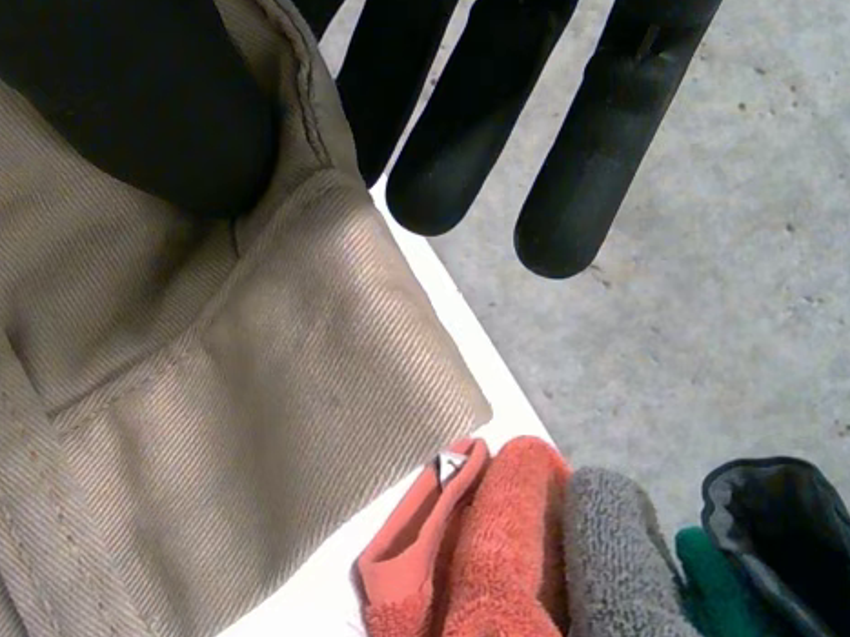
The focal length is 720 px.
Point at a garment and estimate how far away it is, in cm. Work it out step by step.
Pixel: (403, 568)
Endpoints: (360, 555), (448, 570)
Size in pixels = √((448 - 360)² + (570 - 555)²) = 89 px
Physical size ≈ 3.5 cm
Depth = focal length · physical size / size in pixels = 720 · 3.5 / 89 = 28.3 cm
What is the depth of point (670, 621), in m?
0.234
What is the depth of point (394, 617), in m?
0.266
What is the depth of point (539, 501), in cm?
34.4
